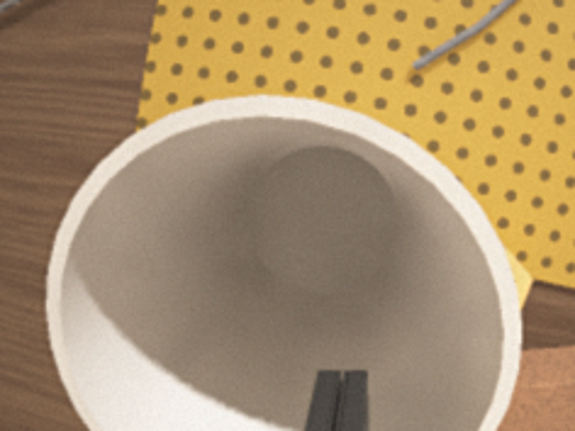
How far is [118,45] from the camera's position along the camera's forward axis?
0.613 ft

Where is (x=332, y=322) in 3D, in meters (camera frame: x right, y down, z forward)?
(0.015, 0.035, 0.168)

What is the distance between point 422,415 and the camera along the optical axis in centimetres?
10.3

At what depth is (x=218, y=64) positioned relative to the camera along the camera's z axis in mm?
181

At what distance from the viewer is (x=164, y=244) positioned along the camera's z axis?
0.13 meters

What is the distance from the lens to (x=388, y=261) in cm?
17.9

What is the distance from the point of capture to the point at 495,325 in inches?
3.17

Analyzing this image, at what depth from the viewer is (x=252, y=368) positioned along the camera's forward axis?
14.0 centimetres

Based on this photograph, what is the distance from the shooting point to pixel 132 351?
0.11 meters
